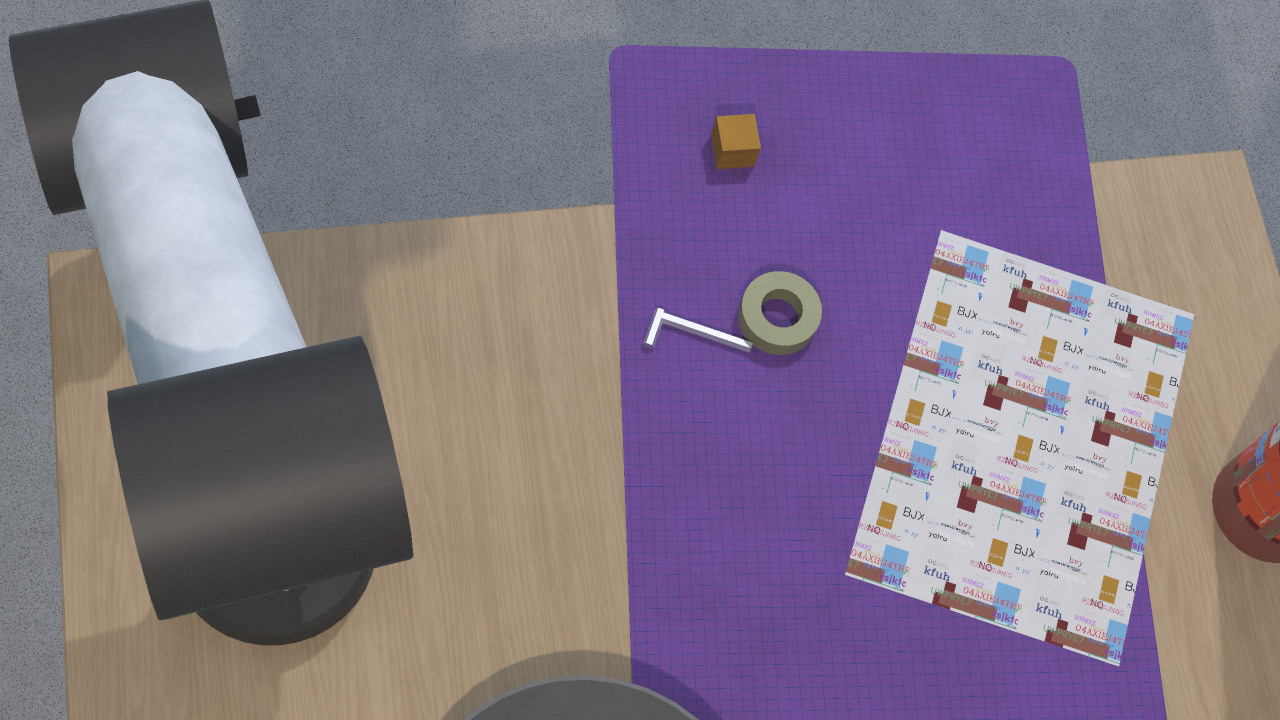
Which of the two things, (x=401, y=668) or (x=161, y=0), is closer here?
(x=401, y=668)

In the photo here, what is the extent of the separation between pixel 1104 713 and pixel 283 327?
2.401 feet

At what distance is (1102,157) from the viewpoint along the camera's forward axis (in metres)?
2.305

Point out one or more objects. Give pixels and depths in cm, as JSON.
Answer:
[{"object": "hex key", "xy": [691, 328], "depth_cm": 145.7}]

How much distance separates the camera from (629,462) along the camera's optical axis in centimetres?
141.9

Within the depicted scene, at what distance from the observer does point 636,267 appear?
147.9cm

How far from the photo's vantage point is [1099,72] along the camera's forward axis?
7.709ft

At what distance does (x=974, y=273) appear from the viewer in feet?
4.953

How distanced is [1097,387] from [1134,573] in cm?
14.8

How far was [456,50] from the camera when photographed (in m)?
2.261

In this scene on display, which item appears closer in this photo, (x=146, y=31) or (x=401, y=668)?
(x=146, y=31)

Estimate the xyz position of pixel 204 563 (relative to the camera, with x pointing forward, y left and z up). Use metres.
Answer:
(0.843, 0.190, -0.089)

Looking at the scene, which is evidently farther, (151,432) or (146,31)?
(146,31)

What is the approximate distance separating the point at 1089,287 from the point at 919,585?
0.946 feet

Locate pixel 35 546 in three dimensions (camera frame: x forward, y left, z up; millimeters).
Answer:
(1987, 624, -192)

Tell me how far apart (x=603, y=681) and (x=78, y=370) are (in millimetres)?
446

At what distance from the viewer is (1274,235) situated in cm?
229.2

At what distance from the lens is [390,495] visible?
854mm
